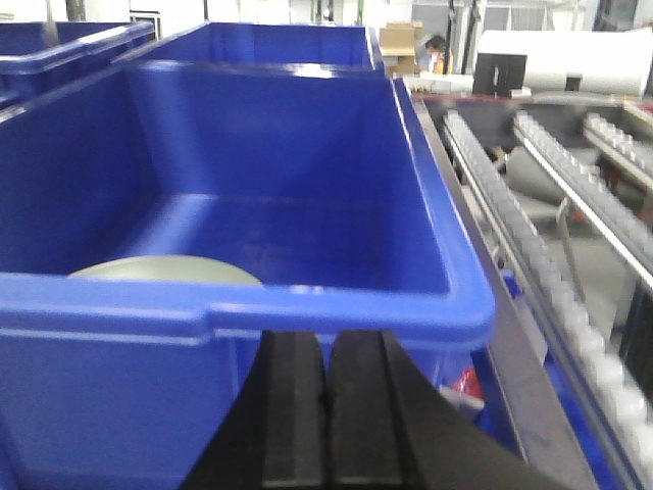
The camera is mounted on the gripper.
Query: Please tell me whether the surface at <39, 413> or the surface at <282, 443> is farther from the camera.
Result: The surface at <39, 413>
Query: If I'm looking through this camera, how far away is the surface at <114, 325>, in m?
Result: 0.192 meters
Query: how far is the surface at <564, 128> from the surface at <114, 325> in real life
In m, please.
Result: 1.052 meters
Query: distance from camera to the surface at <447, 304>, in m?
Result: 0.195 meters
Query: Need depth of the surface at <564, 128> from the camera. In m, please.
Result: 1.043 meters
